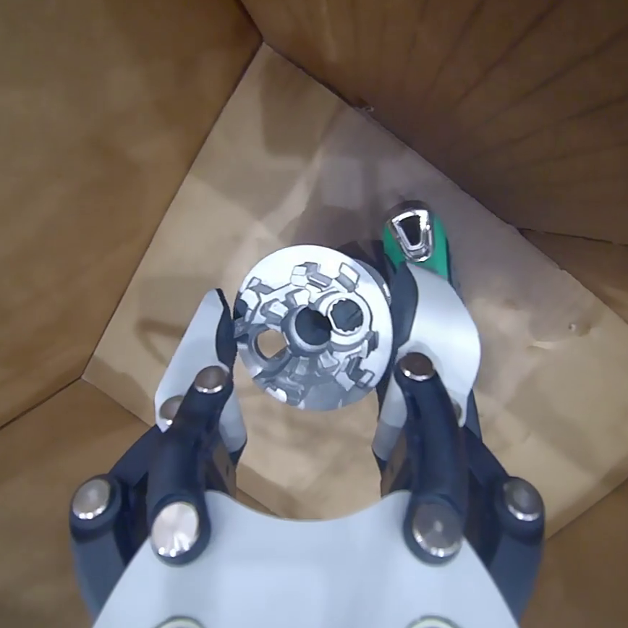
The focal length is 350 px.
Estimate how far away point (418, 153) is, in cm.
16.1
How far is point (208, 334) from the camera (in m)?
0.101
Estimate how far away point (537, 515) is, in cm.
6.4
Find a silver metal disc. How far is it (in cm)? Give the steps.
Pixel: (312, 357)
Opposite edges: (313, 244), (313, 409)
Apparent span = 409 - 244 = 165 px
Real span ≈ 5.4 cm
Distance from the camera = focal length · real span / apparent span = 350 · 5.4 / 165 = 11.5 cm
